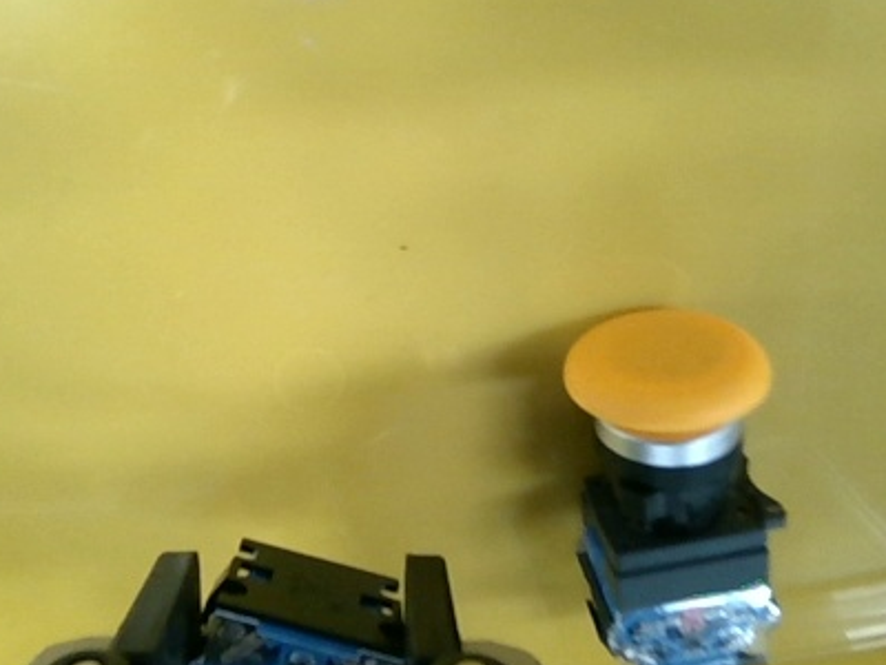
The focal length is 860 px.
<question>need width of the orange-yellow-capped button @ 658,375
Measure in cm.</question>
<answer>I'd estimate 3.9 cm.</answer>
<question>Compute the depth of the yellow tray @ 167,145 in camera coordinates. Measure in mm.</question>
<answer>It's about 172 mm away.</answer>
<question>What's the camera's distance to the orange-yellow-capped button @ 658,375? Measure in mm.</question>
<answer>Roughly 173 mm from the viewpoint.</answer>
